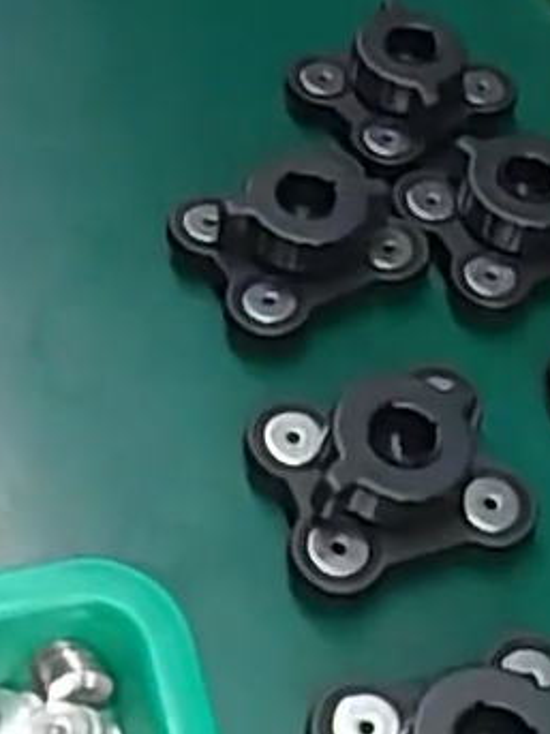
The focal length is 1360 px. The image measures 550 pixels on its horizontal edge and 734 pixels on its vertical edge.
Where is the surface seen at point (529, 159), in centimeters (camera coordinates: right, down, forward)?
(7.1, -5.7, 37.1)

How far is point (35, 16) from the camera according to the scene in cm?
58.6

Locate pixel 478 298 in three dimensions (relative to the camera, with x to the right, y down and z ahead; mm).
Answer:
(55, -19, 365)

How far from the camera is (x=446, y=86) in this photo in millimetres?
389

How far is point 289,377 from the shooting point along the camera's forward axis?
1.125 ft

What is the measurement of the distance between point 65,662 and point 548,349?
149 millimetres

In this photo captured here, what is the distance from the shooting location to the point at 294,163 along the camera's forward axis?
0.35 m

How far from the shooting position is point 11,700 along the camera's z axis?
0.29m

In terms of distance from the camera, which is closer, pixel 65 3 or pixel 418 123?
pixel 418 123

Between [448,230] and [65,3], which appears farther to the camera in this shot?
[65,3]

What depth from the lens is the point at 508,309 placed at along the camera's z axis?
366mm

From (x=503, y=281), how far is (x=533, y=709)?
0.13 metres

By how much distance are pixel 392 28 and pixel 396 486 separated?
0.514 feet

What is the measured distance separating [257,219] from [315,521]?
0.08m

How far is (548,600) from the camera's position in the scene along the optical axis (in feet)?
1.06

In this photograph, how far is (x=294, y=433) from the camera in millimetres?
327

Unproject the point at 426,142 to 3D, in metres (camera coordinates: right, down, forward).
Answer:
(0.044, -0.065, 0.390)

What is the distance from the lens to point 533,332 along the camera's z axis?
1.190ft

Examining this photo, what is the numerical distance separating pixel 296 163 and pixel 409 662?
0.426 ft
